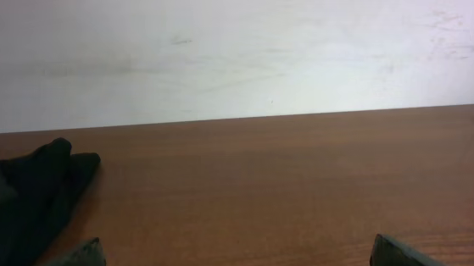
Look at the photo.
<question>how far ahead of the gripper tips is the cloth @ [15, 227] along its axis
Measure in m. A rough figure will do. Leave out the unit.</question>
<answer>0.15</answer>
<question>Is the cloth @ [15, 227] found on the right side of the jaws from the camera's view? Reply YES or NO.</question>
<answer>NO.</answer>
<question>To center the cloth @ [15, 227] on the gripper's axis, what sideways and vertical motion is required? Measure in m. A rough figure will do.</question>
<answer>left 0.23 / down 0.12</answer>
